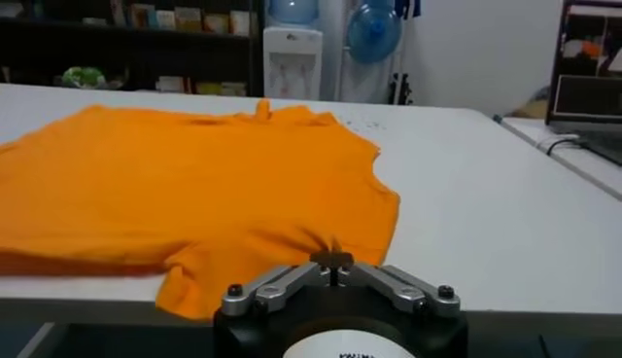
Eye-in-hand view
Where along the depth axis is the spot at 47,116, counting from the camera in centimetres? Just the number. 58
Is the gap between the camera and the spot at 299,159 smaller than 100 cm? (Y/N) Y
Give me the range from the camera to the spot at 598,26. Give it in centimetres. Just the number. 63
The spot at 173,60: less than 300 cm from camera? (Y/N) Y
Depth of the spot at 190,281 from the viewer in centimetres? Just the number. 26
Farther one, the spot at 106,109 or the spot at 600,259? spot at 106,109
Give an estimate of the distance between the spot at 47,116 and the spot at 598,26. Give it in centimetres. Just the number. 108
